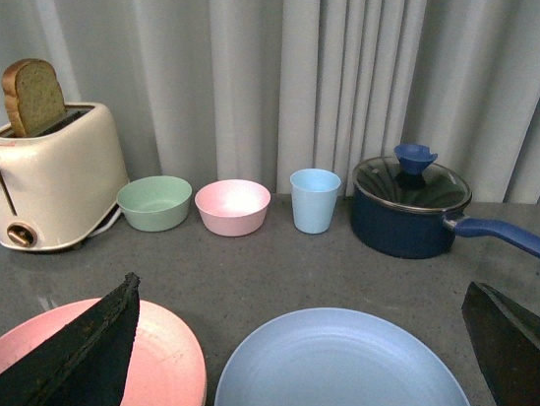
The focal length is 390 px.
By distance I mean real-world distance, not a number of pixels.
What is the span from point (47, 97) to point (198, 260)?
1.092ft

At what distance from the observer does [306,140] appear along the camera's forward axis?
667mm

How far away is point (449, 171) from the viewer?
0.607 meters

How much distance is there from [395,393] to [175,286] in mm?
290

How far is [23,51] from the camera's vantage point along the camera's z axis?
2.132 feet

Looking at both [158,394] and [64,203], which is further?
[64,203]

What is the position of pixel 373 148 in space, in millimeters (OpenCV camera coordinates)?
(177, -94, 674)

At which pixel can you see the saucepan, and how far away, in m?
(409, 210), 0.518 m

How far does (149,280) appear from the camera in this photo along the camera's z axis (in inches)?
20.45

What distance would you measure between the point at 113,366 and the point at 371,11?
583 millimetres

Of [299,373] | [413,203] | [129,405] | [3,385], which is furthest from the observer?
[413,203]

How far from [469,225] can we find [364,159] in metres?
0.233

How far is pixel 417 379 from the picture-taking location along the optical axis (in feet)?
1.243

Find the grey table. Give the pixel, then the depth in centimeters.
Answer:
[248,269], 54.2 centimeters

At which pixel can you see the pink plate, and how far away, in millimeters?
(164, 357), 397 millimeters

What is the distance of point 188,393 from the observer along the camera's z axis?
35.7 cm

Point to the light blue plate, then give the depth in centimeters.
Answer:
(345, 383), 38.2 centimeters

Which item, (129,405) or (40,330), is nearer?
(129,405)

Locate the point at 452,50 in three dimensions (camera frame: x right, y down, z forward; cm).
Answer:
(27.9, -23.2, 59.6)

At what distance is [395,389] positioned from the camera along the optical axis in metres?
0.376

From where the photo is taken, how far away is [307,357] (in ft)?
1.331
